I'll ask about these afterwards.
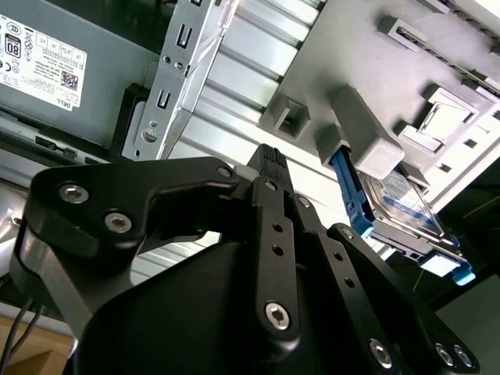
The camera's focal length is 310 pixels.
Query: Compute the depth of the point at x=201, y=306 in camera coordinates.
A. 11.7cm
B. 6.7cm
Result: B
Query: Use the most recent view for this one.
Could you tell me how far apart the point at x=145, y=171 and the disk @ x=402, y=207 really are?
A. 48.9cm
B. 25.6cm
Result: B
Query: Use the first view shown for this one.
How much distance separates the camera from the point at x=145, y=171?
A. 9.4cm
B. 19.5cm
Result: A
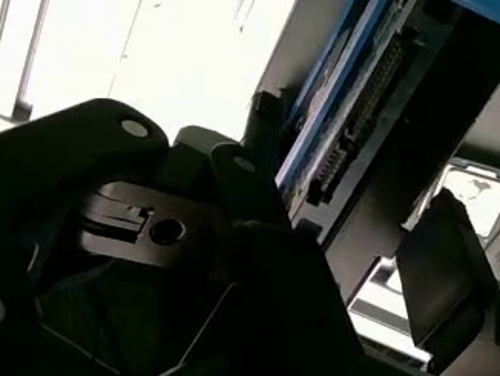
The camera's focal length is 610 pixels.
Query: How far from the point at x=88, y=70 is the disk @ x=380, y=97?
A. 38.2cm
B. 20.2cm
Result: B
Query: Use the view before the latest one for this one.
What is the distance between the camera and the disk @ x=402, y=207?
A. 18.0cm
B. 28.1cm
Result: B
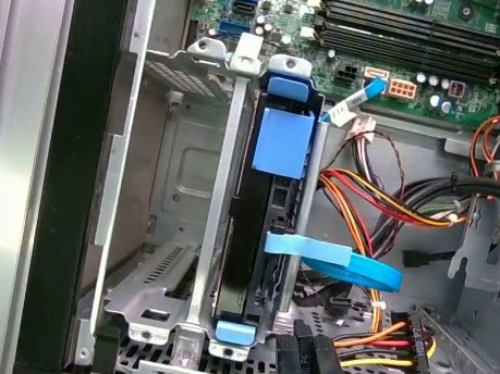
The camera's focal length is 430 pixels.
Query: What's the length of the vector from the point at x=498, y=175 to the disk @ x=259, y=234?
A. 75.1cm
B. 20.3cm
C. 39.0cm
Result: B
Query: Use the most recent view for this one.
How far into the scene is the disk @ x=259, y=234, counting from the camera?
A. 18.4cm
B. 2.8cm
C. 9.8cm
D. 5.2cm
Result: A
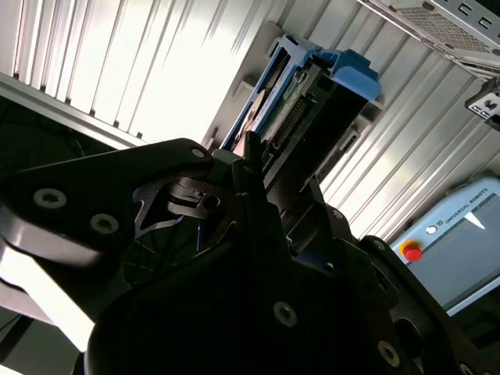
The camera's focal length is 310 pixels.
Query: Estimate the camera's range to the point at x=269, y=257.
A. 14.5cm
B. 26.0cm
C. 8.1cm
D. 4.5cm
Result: C
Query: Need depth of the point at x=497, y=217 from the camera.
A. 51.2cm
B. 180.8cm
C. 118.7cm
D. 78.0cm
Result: A
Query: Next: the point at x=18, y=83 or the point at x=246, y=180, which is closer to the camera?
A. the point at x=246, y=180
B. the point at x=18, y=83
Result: A
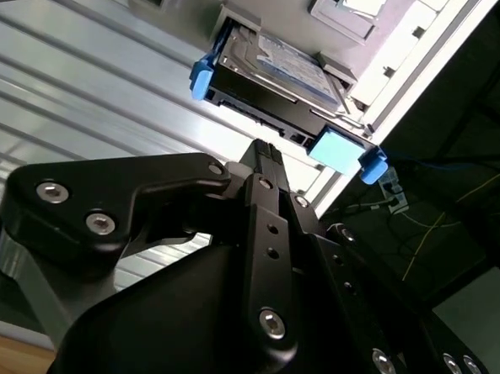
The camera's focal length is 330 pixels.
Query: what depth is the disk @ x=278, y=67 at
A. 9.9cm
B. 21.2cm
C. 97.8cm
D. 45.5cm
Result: B
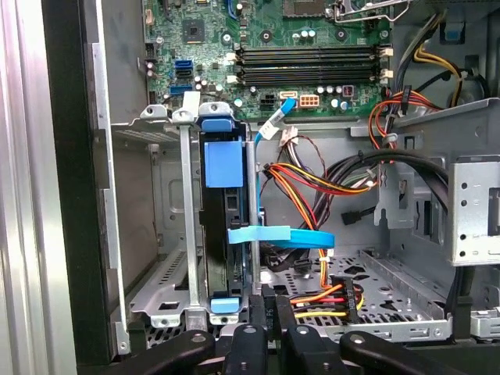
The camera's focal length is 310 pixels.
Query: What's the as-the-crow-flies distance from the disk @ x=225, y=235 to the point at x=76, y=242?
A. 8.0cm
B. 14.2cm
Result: A
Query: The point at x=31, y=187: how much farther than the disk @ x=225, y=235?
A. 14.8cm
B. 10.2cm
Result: A
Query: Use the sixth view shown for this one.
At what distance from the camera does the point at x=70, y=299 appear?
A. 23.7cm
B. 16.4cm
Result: B
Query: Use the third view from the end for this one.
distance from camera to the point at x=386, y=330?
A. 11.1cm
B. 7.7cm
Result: B
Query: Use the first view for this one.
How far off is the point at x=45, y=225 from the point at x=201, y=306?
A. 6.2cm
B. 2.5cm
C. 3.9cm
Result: C
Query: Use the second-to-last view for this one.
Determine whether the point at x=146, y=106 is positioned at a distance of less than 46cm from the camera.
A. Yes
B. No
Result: A
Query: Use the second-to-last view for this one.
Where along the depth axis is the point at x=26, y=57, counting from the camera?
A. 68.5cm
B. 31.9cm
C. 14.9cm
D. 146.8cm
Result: B
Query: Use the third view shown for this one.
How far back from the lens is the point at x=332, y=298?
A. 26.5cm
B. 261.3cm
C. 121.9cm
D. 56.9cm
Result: A
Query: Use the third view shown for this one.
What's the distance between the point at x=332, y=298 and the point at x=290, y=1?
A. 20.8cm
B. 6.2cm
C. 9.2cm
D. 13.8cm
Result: A
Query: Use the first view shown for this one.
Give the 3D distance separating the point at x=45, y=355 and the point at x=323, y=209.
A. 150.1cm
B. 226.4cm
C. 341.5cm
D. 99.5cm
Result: D
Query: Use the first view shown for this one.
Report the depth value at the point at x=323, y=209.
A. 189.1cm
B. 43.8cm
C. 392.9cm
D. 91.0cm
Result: B
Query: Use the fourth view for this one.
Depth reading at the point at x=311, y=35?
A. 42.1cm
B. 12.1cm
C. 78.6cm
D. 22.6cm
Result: A
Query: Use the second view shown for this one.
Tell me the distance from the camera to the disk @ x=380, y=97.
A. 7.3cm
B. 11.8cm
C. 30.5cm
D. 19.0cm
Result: B
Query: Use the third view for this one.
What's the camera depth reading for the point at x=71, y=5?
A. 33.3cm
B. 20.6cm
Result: A
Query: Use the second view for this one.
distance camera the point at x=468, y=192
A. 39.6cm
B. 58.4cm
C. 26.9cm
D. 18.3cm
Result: C
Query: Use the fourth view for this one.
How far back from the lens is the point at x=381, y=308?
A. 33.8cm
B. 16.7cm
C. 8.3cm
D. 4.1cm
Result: C
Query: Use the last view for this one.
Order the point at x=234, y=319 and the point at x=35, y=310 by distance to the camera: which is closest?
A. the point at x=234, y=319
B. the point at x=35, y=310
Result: A
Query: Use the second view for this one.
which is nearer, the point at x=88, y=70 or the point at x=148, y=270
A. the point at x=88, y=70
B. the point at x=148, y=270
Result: B
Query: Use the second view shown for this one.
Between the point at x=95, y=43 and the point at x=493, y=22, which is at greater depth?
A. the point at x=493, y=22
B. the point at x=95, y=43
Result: B
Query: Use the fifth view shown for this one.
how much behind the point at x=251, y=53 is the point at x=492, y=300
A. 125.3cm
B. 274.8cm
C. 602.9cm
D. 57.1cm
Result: A
